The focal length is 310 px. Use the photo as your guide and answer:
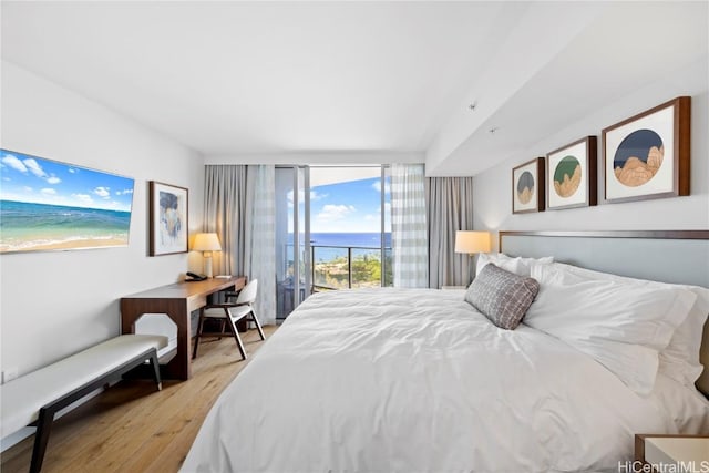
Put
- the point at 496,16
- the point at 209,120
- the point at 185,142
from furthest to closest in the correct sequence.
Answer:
1. the point at 185,142
2. the point at 209,120
3. the point at 496,16

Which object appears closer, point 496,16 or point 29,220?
point 496,16

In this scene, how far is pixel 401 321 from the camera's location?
1987 mm

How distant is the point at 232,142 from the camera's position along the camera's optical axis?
3.87m

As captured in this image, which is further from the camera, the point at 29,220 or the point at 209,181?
the point at 209,181

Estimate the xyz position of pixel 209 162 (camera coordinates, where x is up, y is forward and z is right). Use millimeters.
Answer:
(1055, 4469, -2054)

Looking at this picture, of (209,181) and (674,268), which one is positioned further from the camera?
(209,181)

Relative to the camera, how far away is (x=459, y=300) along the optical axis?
257 centimetres

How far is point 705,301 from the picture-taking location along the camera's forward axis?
128 cm

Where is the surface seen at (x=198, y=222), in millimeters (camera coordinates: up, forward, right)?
(199, 4344, -2150)

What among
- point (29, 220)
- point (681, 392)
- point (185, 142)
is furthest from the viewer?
point (185, 142)

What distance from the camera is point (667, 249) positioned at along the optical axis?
153cm

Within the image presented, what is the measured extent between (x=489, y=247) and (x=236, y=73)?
3.12 m

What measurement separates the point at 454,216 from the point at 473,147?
5.57 ft

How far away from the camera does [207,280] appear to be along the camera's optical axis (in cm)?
395

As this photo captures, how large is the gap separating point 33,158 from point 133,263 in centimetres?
124

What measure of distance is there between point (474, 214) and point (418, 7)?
324cm

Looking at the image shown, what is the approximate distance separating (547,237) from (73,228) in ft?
12.2

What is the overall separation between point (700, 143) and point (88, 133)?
13.0 feet

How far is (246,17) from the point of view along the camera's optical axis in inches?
64.5

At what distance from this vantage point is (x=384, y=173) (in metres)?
4.59

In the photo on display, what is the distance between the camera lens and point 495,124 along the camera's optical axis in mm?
2242

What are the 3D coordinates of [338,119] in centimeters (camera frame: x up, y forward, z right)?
(115, 309, -16)
